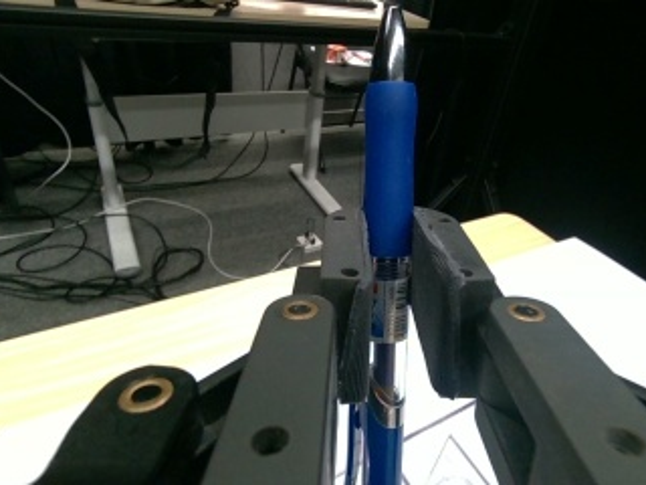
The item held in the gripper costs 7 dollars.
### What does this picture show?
A dark robotic gripper holds a blue pen upright over a table, with desk legs and tangled cables on the floor behind it.

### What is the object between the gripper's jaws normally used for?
Writing

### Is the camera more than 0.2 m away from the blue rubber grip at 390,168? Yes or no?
No

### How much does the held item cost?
7 dollars

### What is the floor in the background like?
It is a grey floor with cables lying across it.

